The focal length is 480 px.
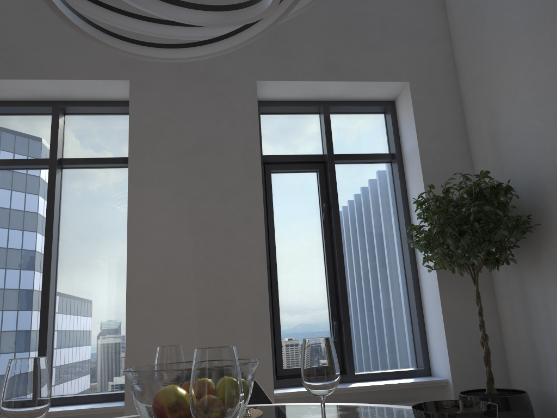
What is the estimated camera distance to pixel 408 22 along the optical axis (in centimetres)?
425

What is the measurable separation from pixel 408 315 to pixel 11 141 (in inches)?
143

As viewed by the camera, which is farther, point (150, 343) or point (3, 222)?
point (3, 222)

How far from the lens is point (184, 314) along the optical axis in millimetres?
3391

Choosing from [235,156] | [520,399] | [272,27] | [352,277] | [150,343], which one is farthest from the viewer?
[352,277]

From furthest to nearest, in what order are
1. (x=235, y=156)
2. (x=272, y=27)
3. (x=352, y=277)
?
(x=352, y=277) > (x=235, y=156) > (x=272, y=27)

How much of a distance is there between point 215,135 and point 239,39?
223 cm

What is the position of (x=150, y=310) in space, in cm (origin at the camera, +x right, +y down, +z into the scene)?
(-89, 71, 337)

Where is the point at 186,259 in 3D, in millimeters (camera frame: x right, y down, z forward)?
(-667, 364, 3488)

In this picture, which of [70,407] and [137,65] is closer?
[70,407]

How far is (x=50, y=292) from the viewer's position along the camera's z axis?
3.67m

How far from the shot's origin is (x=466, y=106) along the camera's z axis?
4046 mm

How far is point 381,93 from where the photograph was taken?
428 centimetres

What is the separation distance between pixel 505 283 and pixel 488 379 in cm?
79

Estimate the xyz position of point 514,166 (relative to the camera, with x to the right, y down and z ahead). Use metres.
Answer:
(1.68, -0.30, 3.43)

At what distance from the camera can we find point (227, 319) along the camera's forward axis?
342cm

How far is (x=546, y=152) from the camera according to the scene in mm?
3095

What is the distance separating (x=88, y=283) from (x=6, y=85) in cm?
167

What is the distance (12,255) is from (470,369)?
3602mm

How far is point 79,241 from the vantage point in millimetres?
3882

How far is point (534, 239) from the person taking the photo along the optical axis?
3.23 meters

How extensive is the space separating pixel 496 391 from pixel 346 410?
2098 mm
